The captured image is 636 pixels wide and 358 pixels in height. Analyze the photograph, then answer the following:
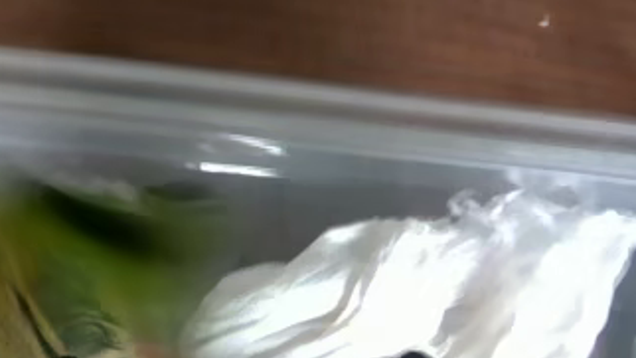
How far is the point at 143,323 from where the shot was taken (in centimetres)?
15.4

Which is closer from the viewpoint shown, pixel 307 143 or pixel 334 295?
pixel 334 295

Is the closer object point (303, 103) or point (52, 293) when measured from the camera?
point (52, 293)

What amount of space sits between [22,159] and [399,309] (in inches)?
4.25

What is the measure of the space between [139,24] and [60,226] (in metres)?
0.062

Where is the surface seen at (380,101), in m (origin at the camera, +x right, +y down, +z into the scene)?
(0.018, -0.023, 0.197)

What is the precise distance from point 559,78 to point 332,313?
111 mm

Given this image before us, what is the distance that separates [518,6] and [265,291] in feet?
0.406

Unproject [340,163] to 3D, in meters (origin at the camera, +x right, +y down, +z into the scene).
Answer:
(0.006, -0.005, 0.192)

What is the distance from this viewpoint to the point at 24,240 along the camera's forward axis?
152 millimetres

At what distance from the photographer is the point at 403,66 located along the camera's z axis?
0.199 meters

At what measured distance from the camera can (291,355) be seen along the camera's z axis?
15.4 centimetres

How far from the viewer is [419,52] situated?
0.201m

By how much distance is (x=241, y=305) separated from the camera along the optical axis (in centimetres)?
15.1

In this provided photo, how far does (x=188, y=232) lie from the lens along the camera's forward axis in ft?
0.577

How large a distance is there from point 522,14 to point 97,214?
0.470ft

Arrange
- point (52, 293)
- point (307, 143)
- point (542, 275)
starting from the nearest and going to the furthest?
point (52, 293) → point (542, 275) → point (307, 143)

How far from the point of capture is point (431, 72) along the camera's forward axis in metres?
0.202

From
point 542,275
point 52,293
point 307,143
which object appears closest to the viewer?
point 52,293

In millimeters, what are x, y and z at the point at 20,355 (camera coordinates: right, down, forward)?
(-68, 40, 140)

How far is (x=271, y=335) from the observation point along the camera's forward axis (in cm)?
15.2
